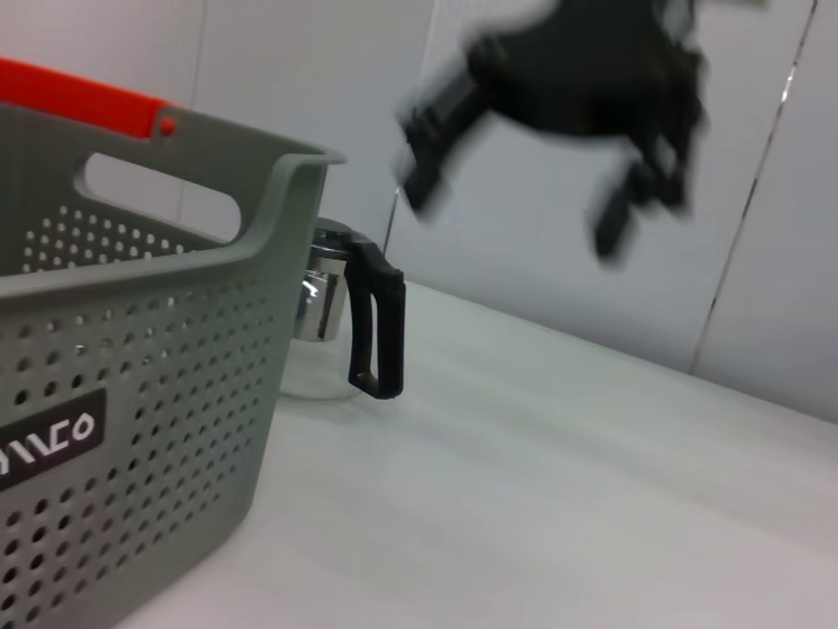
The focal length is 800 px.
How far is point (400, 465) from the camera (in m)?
0.515
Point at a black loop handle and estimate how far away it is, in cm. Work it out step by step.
Location: (371, 275)
Edge pixels: (375, 244), (375, 397)
Size in the image = 397 − 244 = 153 px
Physical size ≈ 10.8 cm
Distance = focal length × physical size / size in the image = 800 × 10.8 / 153 = 56.5 cm
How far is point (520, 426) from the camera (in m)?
0.621
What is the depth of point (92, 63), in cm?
53.2
